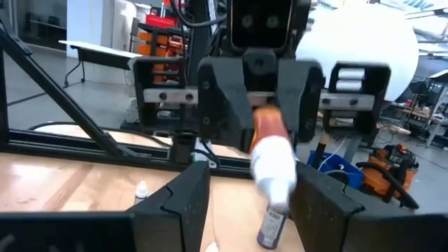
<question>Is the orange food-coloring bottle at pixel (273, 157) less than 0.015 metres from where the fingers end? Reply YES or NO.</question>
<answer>NO</answer>
